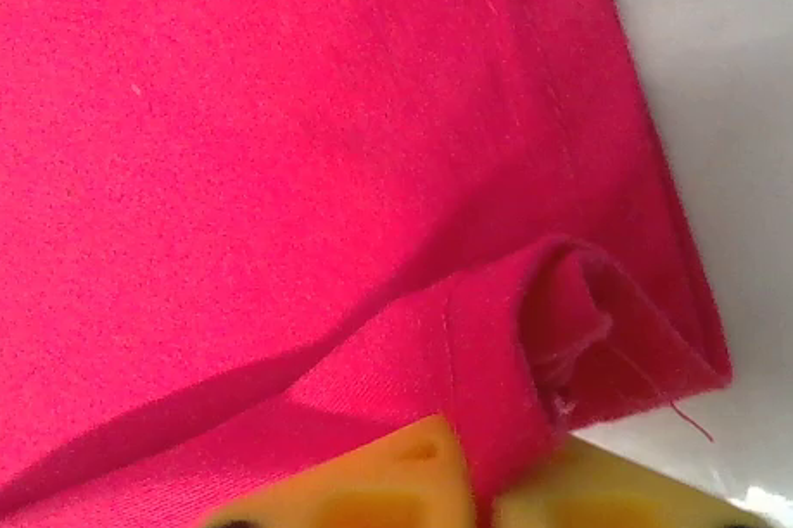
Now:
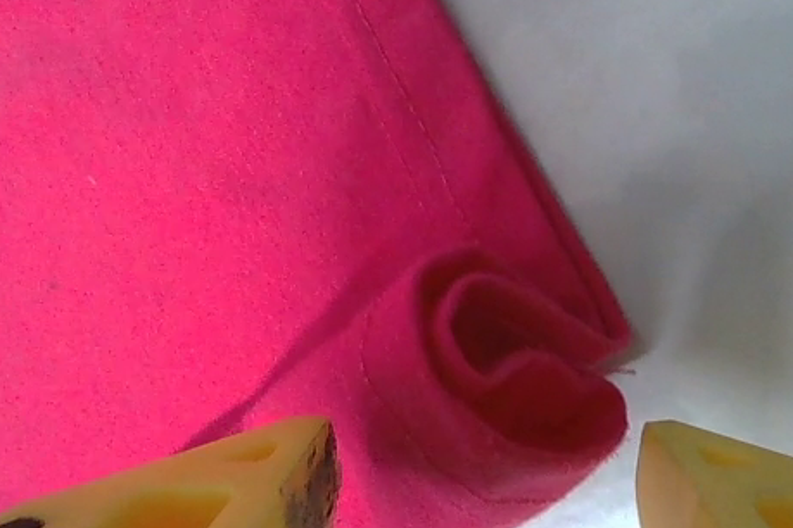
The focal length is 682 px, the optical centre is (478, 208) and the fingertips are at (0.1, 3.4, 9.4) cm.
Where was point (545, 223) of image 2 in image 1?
[672, 242]
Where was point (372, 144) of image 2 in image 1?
[493, 118]
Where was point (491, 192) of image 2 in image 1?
[622, 199]
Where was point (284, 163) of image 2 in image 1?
[378, 118]
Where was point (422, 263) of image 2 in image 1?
[533, 252]
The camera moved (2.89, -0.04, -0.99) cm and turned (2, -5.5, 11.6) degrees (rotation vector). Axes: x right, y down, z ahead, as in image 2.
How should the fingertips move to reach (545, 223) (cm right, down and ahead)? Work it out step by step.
In image 1: (672, 242)
Lens distortion: small
Without the rotation = (672, 242) rotated by (-2, 5.5, -11.6) degrees = (750, 219)
Parallax in x = 750 - 545 = 205 px
Pixels from centre = 750 - 478 = 272 px
Depth = (focal length * move right - pixels from centre * move ahead) / parallax = (682 * 2.89 - 272 * (-0.99)) / 205 = (1970.98 - (-269.28)) / 205 = 2240.26 / 205 = 10.9 cm
Right of the camera = (x - centre x) * depth / focal length = (545 - 478) * 10.9 / 682 = 1.1 cm
Down from the camera = (y - centre y) * depth / focal length = (223 - 208) * 10.9 / 682 = 0.2 cm
Offset = (right, down, depth) - fingertips = (1.1, 0.2, 10.9) - (0.1, 3.4, 9.4) = (1.0, -3.2, 1.5) cm
Between the fingers? no
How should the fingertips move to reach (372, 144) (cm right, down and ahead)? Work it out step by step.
In image 1: (493, 118)
Lens distortion: small
Without the rotation = (493, 118) rotated by (-2, 5.5, -11.6) degrees = (542, 134)
Parallax in x = 542 - 372 = 170 px
Pixels from centre = 542 - 478 = 64 px
Depth = (focal length * move right - pixels from centre * move ahead) / parallax = (682 * 2.89 - 64 * (-0.99)) / 170 = (1970.98 - (-63.36)) / 170 = 2034.34 / 170 = 12.0 cm
Right of the camera = (x - centre x) * depth / focal length = (372 - 478) * 12.0 / 682 = -1.9 cm
Down from the camera = (y - centre y) * depth / focal length = (144 - 208) * 12.0 / 682 = -1.1 cm
Offset = (right, down, depth) - fingertips = (-1.9, -1.1, 12.0) - (0.1, 3.4, 9.4) = (-2.0, -4.5, 2.6) cm
Between the fingers? no
